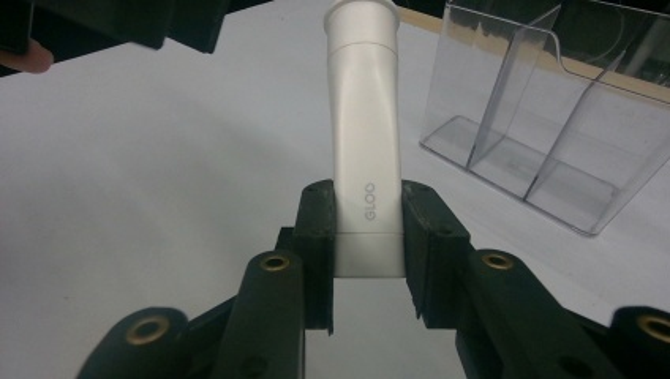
Okay, how far behind the tube located at x=364, y=135 does pixel x=89, y=68 sit? (Unit: cm) -> About 26.7 cm
I want to know how far pixel x=319, y=232 is from the camera. (Unit: cm) -> About 7.1 cm
From where this photo was taken, how far away is pixel x=440, y=141? (Unit: cm) -> About 24.5 cm
